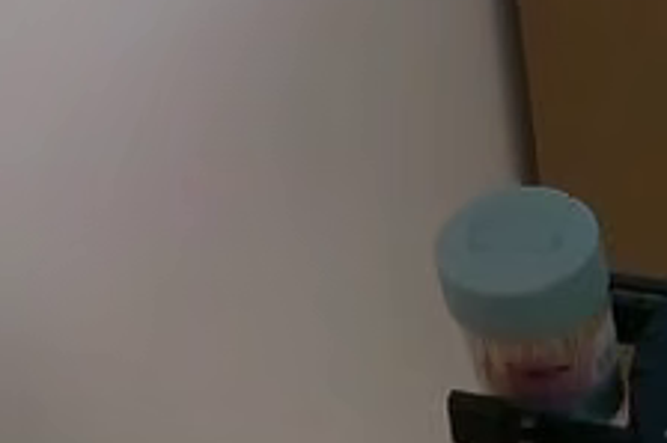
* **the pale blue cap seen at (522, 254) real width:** 4.9 cm
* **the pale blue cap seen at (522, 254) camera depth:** 36.2 cm
